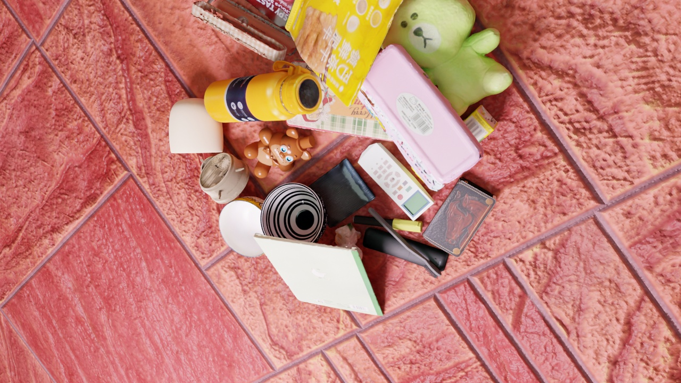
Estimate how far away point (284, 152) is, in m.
0.834
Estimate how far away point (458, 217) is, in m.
0.797
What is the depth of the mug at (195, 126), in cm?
91.5
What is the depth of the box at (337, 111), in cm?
80.4
